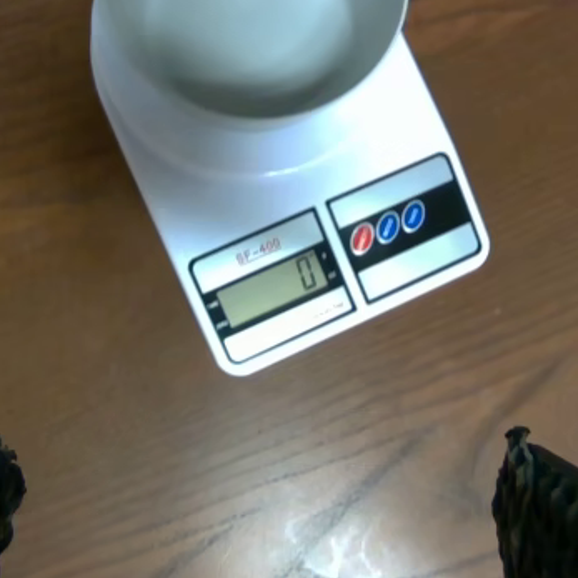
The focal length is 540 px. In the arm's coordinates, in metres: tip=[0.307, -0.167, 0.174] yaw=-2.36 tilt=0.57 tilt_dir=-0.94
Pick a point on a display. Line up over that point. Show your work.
Display: at (293, 279)
Going straight down, the gripper lands at: (225, 385)
Offset right in the picture ≈ 0.032 m
Offset up in the picture ≈ 0.053 m
Picture right, in the arm's axes = (cos(yaw), sin(yaw)) = (cos(-2.36), sin(-2.36)) = (-0.710, -0.704)
Picture up, in the arm's axes = (-sin(yaw), cos(yaw)) = (0.704, -0.710)
Move = offset right · picture right + offset up · picture up = 0.032 · (-0.710, -0.704) + 0.053 · (0.704, -0.710) = (0.015, -0.060) m
Target = tip + move = (0.307, -0.167) + (0.015, -0.060) = (0.322, -0.227) m
Distance to move = √(0.015² + (-0.060)²) = 0.062 m
Lined up before the move (within 0.02 m)? 0.062 ≥ 0.02, so no
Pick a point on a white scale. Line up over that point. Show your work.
White scale: at (315, 214)
Going straight down, the gripper lands at: (225, 385)
Offset right in the picture ≈ 0.041 m
Offset up in the picture ≈ 0.084 m
Picture right, in the arm's axes = (cos(yaw), sin(yaw)) = (cos(-2.36), sin(-2.36)) = (-0.710, -0.704)
Picture up, in the arm's axes = (-sin(yaw), cos(yaw)) = (0.704, -0.710)
Move = offset right · picture right + offset up · picture up = 0.041 · (-0.710, -0.704) + 0.084 · (0.704, -0.710) = (0.030, -0.089) m
Target = tip + move = (0.307, -0.167) + (0.030, -0.089) = (0.337, -0.256) m
Distance to move = √(0.030² + (-0.089)²) = 0.094 m
Lined up before the move (within 0.02 m)? 0.094 ≥ 0.02, so no
